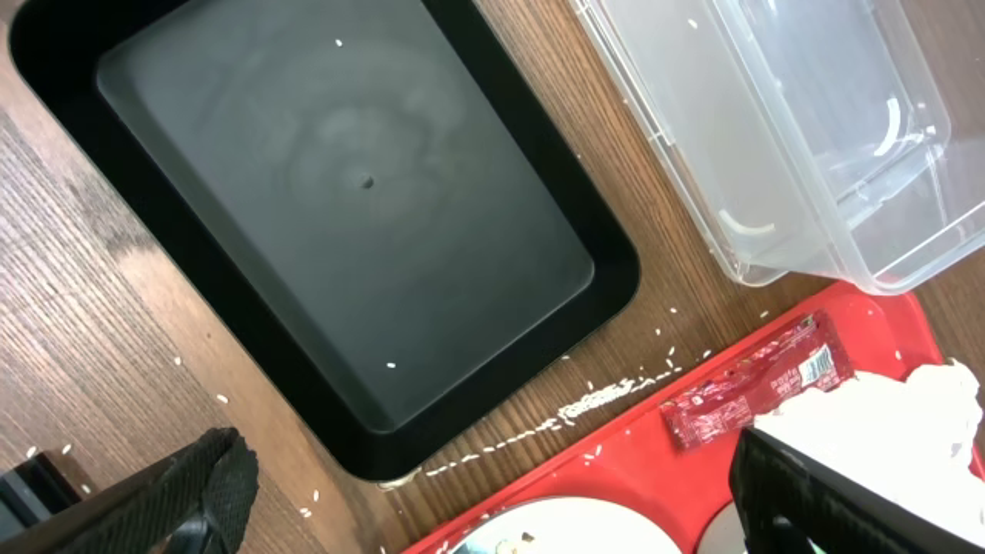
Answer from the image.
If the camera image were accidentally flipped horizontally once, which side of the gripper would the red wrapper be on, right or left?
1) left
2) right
1) left
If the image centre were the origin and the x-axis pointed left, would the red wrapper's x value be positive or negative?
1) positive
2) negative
2) negative
